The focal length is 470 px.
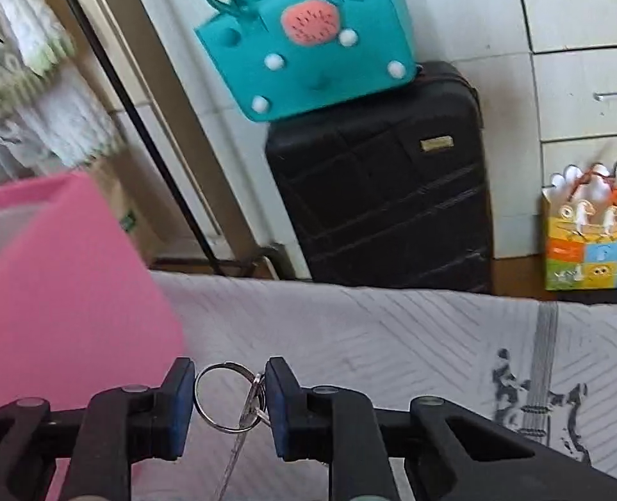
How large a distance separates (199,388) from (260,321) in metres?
0.046

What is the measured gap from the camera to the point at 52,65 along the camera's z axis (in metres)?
0.933

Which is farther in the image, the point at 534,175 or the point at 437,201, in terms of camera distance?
the point at 534,175

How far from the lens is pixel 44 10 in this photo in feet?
2.872

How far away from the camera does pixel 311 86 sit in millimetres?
741

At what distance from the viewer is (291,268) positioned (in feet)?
4.209

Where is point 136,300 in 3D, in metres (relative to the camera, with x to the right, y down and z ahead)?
(-0.073, 0.022, 0.195)

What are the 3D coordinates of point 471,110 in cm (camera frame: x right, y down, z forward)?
(25.8, -21.5, 69.2)

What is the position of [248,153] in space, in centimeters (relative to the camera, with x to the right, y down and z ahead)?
(-13.2, -22.2, 106.9)

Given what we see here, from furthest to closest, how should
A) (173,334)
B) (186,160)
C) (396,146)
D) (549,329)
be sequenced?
1. (186,160)
2. (396,146)
3. (173,334)
4. (549,329)

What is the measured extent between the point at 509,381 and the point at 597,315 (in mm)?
52

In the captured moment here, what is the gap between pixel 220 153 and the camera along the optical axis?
108.3 cm

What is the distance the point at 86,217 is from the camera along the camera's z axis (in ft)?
0.557

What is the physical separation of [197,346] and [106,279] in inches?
2.89

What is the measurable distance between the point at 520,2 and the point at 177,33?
68.5 centimetres

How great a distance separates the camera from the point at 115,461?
64 mm

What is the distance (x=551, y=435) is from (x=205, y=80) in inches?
38.11

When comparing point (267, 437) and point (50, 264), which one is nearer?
point (50, 264)

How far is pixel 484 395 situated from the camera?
177 mm

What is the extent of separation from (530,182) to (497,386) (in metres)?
0.928

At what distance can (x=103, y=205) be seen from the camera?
0.585ft

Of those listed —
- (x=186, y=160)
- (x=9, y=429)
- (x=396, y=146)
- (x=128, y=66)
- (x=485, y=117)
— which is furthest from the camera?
(x=186, y=160)

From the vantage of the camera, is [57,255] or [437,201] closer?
[57,255]
